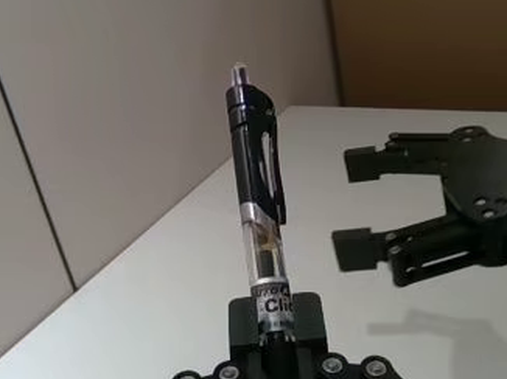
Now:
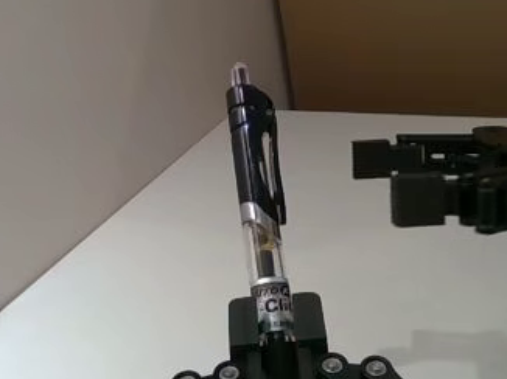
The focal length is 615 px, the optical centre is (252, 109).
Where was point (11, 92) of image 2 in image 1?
[88, 85]
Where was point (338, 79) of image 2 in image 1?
[386, 72]
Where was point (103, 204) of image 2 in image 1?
[169, 191]
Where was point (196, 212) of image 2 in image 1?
hidden
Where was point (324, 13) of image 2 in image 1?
[373, 7]
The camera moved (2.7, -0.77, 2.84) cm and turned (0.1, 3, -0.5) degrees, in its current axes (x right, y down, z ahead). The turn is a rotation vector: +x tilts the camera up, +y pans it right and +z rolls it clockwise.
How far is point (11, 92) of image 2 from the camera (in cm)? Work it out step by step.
In image 1: (88, 85)
Lens distortion: small
With the camera's turn undone = (88, 85) rotated by (-0.1, -3, 0.5) degrees = (53, 84)
Disparity in x = 53 - 11 = 42 px
Pixels from centre = 53 - 252 = -199 px
Depth = (focal length · move right - pixels from centre · move ahead) / disparity = (615 · 2.7 - (-199) · 2.84) / 42 = (1660.5 - (-565.16)) / 42 = 2225.66 / 42 = 53.0 cm
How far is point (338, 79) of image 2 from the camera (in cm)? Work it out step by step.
In image 1: (386, 72)
Lens distortion: small
With the camera's turn undone = (386, 72) rotated by (-0.1, -3, 0.5) degrees = (353, 74)
Disparity in x = 353 - 338 = 15 px
Pixels from centre = 353 - 252 = 101 px
Depth = (focal length · move right - pixels from centre · move ahead) / disparity = (615 · 2.7 - 101 · 2.84) / 15 = (1660.5 - 286.84) / 15 = 1373.66 / 15 = 91.6 cm
